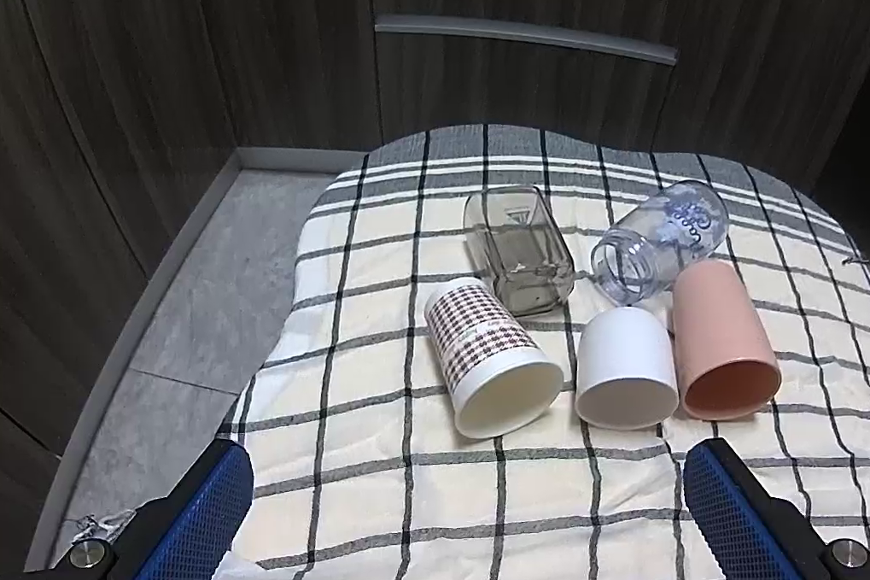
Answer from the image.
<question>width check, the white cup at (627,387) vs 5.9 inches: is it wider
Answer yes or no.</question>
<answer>No.</answer>
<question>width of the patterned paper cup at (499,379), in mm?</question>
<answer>59 millimeters.</answer>
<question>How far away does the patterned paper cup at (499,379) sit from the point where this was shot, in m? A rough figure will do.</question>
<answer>0.31 meters.</answer>
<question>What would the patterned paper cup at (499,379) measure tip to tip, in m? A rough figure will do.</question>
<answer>0.10 meters.</answer>
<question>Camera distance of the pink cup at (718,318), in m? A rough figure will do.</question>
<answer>0.33 meters.</answer>
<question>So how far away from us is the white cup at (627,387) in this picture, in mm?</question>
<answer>309 millimeters.</answer>
